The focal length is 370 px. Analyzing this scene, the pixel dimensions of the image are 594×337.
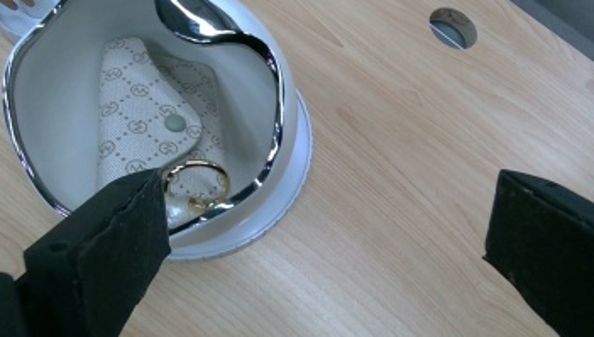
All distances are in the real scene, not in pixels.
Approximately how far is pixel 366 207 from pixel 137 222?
0.676ft

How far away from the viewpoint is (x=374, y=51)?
12.59 inches

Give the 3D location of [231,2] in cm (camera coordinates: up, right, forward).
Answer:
(7.3, -2.9, 16.0)

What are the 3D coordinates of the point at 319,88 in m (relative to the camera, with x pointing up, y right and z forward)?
(0.064, 0.018, 0.294)

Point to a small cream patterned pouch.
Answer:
[143, 119]

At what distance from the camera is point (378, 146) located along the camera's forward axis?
0.937 feet

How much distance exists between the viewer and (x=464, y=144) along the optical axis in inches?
11.92

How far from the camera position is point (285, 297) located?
0.23 meters

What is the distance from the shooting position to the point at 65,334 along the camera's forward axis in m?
0.06

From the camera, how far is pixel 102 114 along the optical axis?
17.7 cm

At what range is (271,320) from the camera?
22.7 cm

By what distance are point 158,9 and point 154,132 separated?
0.06m

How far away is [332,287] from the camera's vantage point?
0.24 metres

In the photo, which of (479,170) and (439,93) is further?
(439,93)

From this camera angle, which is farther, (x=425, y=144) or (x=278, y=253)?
(x=425, y=144)

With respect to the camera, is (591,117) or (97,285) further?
(591,117)

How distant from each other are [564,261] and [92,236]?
3.46 inches

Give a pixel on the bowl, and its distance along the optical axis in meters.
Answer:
[46, 102], 0.183 meters

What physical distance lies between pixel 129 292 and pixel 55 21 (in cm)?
15.9

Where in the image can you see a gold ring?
(197,182)
